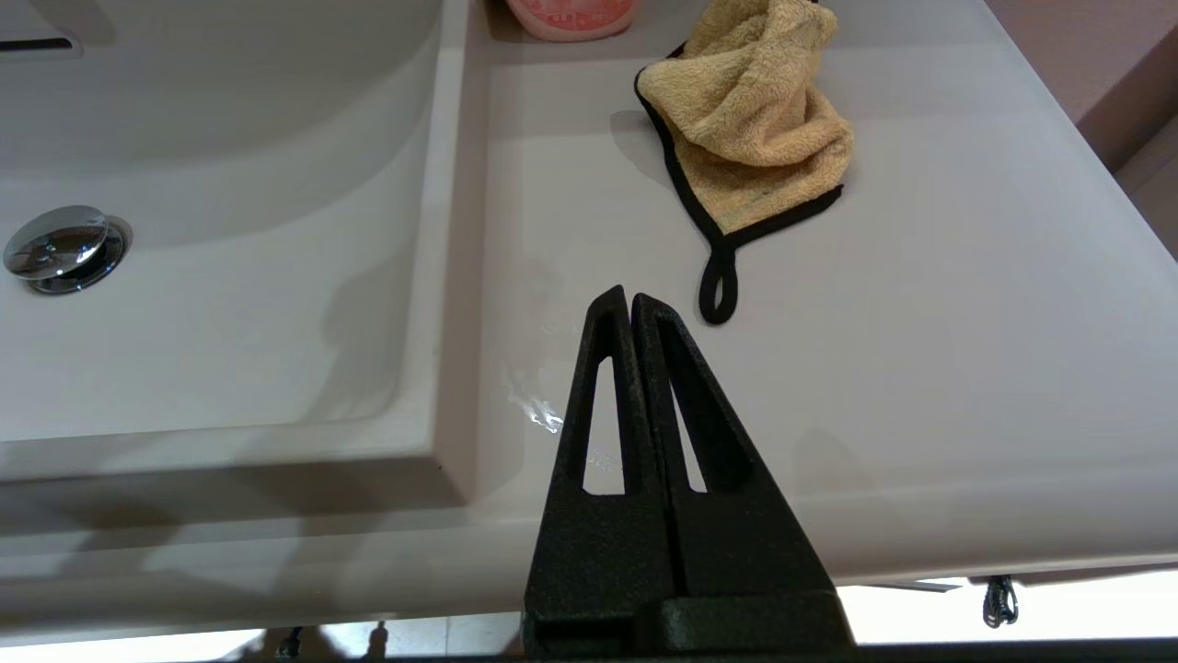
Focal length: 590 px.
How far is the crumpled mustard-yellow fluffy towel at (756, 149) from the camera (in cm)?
33.0
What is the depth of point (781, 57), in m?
0.30
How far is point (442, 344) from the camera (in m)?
0.24
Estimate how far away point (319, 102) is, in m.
0.40
